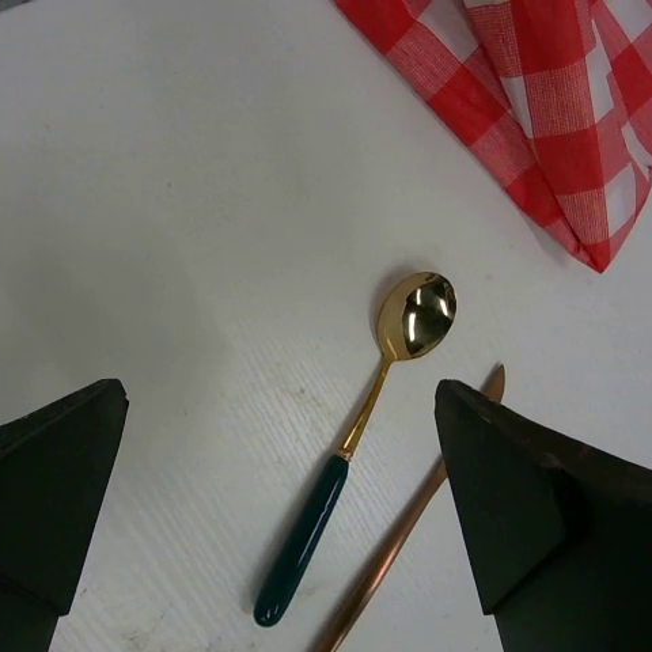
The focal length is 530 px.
Q1. If the photo is revealed on screen with a downward wipe, which of the copper knife at (390, 554) or the green-handled spoon at (347, 455) shows up first?
A: the green-handled spoon B: the copper knife
A1. A

Q2. To nudge the copper knife at (390, 554) with the gripper, which way should the gripper head, right or left, from the camera's view?
A: left B: right
A2. B

Q3. Suppose the wrist-camera picture is spun 180 degrees. Of the copper knife at (390, 554) or the green-handled spoon at (347, 455), which ends up closer to the image's bottom?
A: the copper knife B: the green-handled spoon
A3. B

